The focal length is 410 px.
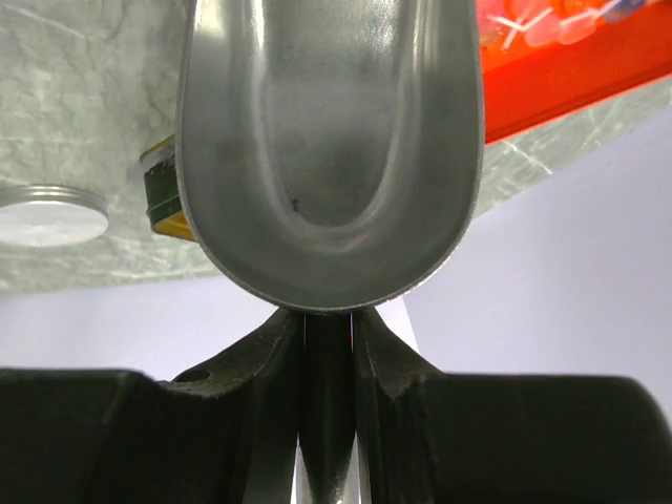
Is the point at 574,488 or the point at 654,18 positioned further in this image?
the point at 654,18

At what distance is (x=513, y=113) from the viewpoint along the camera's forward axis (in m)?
0.288

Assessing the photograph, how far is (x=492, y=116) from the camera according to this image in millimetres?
292

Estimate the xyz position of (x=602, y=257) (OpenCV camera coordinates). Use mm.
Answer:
(346, 11, 549)

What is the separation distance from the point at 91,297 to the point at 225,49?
53.9cm

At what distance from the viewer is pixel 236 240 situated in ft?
0.394

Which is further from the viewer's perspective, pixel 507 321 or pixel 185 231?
pixel 507 321

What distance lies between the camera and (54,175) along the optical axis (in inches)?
11.26

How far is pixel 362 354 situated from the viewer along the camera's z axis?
0.090 m

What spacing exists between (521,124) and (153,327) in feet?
1.712

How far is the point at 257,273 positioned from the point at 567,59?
282mm

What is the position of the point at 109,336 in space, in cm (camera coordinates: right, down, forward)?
(-31.0, 11.5, 54.2)

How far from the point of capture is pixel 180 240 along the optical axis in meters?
0.447

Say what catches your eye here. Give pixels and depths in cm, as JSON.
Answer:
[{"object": "silver scoop", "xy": [331, 147], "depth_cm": 13.4}, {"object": "round metal lid", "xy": [47, 214], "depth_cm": 31.1}]

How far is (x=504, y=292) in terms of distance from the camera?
663 mm

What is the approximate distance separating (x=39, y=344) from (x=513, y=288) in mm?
663

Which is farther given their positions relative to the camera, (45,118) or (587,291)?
(587,291)

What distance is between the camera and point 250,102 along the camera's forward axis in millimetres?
128
